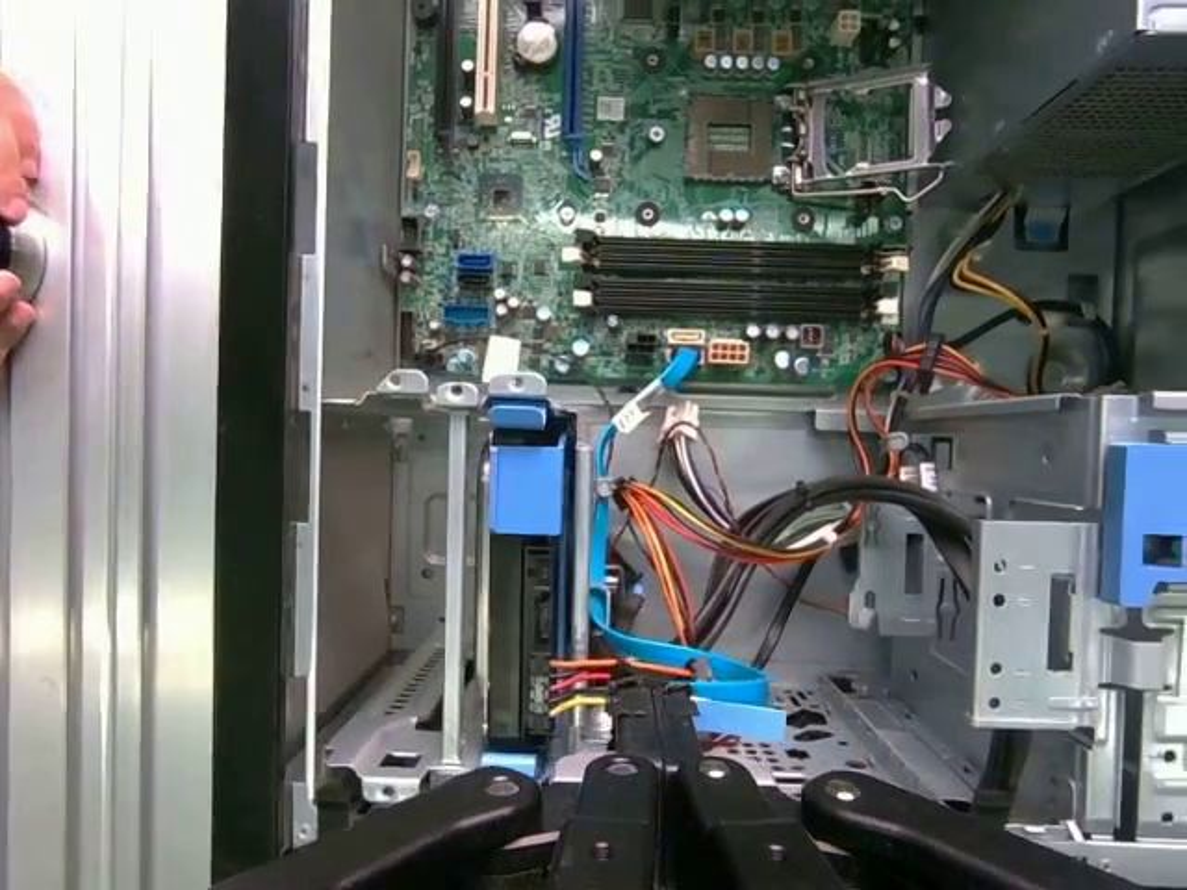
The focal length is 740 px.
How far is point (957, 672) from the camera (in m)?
0.291
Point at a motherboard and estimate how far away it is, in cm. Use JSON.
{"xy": [644, 177], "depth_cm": 35.5}
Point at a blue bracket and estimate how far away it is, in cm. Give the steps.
Pixel: (1143, 536)
Edges: (1143, 444), (1143, 605)
Size in the image = 605 - 444 = 161 px
True size ≈ 4.5 cm
Depth = focal length * true size / size in the image = 740 * 4.5 / 161 = 20.7 cm
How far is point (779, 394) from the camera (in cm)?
36.3
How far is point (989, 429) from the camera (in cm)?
27.0
